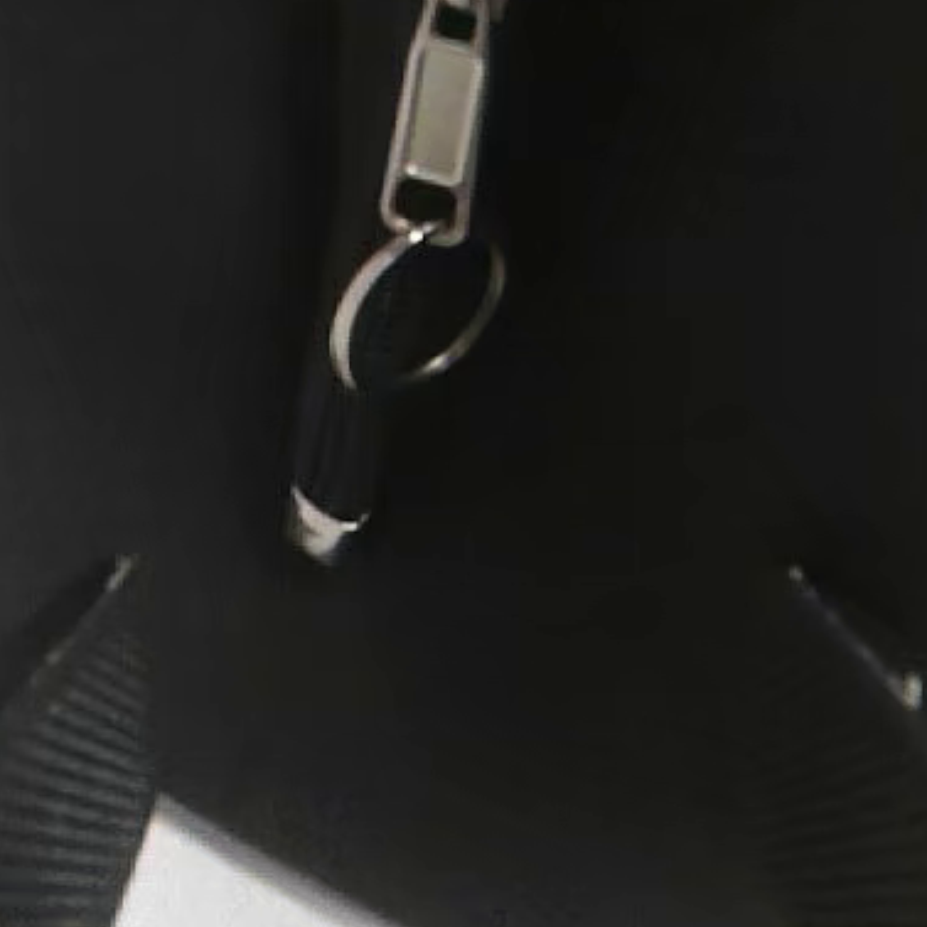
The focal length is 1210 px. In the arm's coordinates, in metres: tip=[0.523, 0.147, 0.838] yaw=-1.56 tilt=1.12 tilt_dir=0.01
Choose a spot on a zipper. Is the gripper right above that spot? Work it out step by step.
Zipper: at (446, 109)
Where the gripper would land: (437, 842)
Error right in the image ≈ -0.002 m
Error up in the image ≈ 0.036 m
Image right, in the arm's axes = (cos(yaw), sin(yaw)) = (cos(-1.56), sin(-1.56)) = (0.011, -1.000)
Image up, in the arm's axes = (-sin(yaw), cos(yaw)) = (1.000, 0.011)
Move = error right × image right + error up × image up = -0.002 × (0.011, -1.000) + 0.036 × (1.000, 0.011) = (0.036, 0.002) m
New position = tip + move = (0.523, 0.147) + (0.036, 0.002) = (0.559, 0.149) m
Distance to move = √(0.036² + 0.002²) = 0.036 m
Lined up (within 0.02 m)? 0.036 ≥ 0.02, so no
